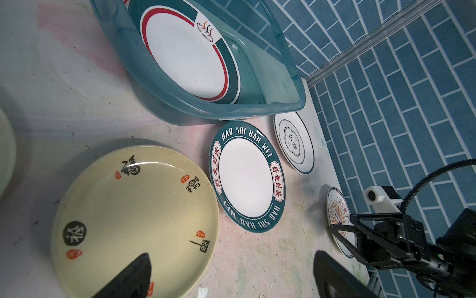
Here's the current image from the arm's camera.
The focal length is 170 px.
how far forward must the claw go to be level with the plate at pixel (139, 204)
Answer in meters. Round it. 0.08 meters
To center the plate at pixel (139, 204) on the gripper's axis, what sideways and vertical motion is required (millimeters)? left by 99 millimeters and down by 32 millimeters
